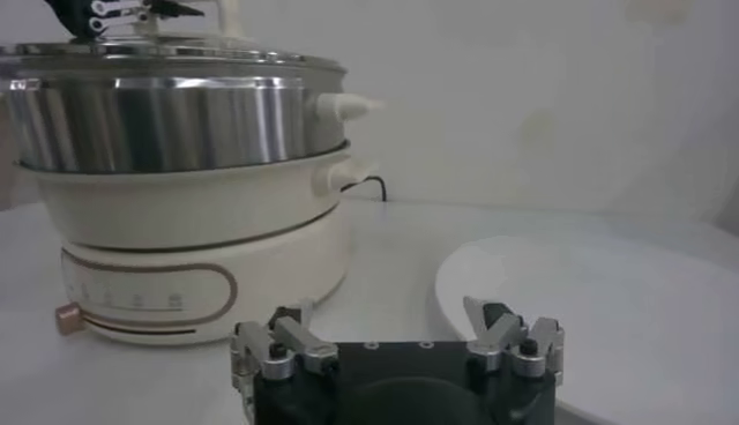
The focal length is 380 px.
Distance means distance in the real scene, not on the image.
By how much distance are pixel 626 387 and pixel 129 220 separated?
375 millimetres

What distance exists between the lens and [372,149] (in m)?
0.693

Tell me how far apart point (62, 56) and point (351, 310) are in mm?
291

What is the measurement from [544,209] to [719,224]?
0.897ft

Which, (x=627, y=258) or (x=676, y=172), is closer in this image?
(x=627, y=258)

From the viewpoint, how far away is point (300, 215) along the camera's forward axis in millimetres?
329

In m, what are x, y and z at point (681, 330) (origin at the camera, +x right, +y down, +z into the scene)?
(0.265, 0.098, 0.327)

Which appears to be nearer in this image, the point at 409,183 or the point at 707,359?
the point at 707,359

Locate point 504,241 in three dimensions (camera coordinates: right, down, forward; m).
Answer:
(0.159, 0.030, 0.468)

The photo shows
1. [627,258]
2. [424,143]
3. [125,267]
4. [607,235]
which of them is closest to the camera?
[125,267]

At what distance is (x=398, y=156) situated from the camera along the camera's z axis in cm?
68.7

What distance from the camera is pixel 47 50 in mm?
244

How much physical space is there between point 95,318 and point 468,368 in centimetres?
31.8

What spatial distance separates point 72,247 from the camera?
0.308 metres

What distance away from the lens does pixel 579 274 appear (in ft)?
1.396

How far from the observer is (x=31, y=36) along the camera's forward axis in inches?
31.20

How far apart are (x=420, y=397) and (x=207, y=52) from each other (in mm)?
251

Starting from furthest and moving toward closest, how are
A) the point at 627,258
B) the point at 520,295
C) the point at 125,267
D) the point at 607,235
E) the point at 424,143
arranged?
1. the point at 424,143
2. the point at 607,235
3. the point at 627,258
4. the point at 520,295
5. the point at 125,267

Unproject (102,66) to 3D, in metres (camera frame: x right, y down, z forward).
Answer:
(-0.175, -0.097, 0.245)

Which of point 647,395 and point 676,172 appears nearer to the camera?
point 647,395

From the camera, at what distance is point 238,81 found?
0.887ft

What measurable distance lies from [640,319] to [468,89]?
424 millimetres

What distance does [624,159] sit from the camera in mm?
614
